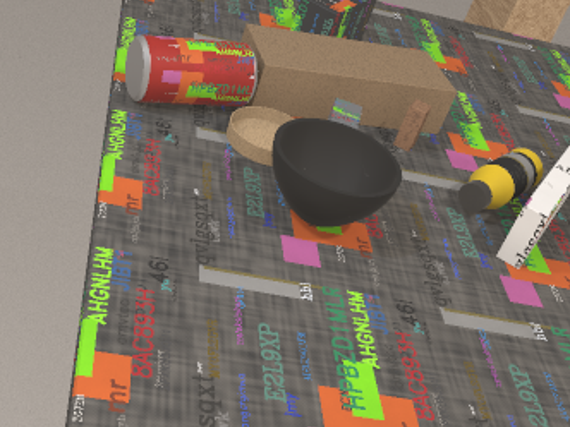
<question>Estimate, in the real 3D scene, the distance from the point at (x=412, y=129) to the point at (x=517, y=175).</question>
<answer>5 inches</answer>
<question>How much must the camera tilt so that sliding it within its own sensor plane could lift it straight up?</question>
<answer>34°</answer>
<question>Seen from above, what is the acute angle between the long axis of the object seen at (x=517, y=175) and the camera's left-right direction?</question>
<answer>49°</answer>
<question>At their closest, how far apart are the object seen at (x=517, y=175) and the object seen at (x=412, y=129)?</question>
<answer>3 inches</answer>
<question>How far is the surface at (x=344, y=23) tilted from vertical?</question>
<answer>1°</answer>
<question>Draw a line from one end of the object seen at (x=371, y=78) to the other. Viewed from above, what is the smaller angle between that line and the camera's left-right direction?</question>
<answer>15°</answer>
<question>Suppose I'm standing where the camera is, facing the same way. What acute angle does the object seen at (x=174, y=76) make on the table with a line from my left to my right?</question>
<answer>23°</answer>
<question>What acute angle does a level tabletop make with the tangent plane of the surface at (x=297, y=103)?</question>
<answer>90°</answer>
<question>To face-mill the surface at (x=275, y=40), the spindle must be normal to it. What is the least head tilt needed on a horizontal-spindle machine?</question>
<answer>90°</answer>
